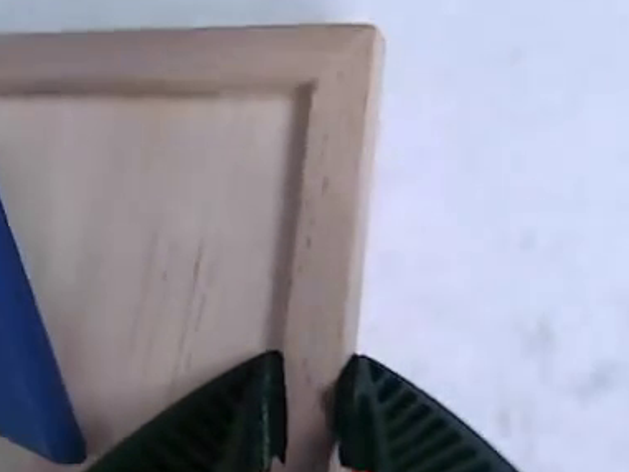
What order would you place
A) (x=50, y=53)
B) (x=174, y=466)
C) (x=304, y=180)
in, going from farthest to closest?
(x=50, y=53) → (x=304, y=180) → (x=174, y=466)

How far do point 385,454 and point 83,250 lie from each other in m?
0.086

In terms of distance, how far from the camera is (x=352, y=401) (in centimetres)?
11.8

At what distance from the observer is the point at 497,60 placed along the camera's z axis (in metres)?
0.163

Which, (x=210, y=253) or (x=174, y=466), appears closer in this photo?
(x=174, y=466)

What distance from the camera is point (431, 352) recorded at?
0.158 m

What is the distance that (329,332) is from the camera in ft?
0.443

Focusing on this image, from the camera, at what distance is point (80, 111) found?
16.4 centimetres

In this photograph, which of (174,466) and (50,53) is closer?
(174,466)

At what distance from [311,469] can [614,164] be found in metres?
0.086

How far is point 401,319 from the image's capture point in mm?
159

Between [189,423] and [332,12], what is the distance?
106 mm

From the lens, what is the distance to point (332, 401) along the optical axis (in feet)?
0.433

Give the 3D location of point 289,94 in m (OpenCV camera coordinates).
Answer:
(-0.005, -0.028, 0.149)

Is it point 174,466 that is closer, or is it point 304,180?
point 174,466

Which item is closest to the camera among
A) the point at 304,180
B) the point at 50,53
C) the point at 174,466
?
the point at 174,466

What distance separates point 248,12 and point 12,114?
0.059 m

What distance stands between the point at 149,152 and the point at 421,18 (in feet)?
0.221

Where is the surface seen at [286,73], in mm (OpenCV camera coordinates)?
(-5, -32, 146)

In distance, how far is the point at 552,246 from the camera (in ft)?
0.498

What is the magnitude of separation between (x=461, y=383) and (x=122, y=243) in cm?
7.7

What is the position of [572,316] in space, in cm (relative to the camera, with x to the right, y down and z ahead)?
(5.3, 1.7, 15.2)

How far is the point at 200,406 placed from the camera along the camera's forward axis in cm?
11.5
